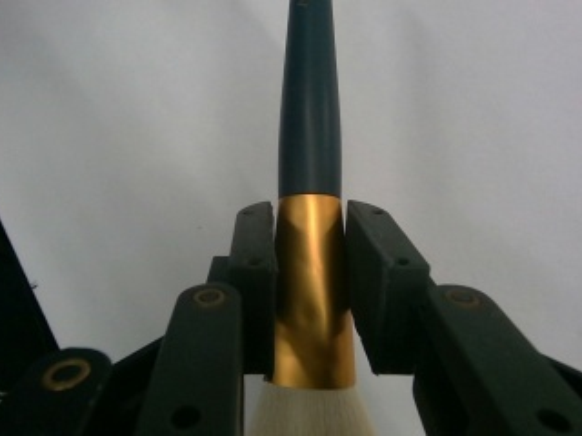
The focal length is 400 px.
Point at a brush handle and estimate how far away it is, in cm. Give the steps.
Pixel: (308, 138)
Edges: (282, 99), (337, 99)
Size in pixels = 337 - 282 = 55 px
True size ≈ 1.3 cm
Distance from the camera = focal length · true size / size in pixels = 400 · 1.3 / 55 = 9.5 cm
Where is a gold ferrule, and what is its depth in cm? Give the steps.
Pixel: (313, 322)
Edges: (312, 195), (312, 387)
Size in pixels = 387 - 195 = 192 px
True size ≈ 4.2 cm
Distance from the camera = focal length · true size / size in pixels = 400 · 4.2 / 192 = 8.8 cm
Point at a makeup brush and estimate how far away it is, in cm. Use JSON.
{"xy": [311, 406], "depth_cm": 8.1}
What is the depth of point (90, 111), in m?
0.200
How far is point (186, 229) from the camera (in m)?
0.186
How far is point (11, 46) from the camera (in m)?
0.212
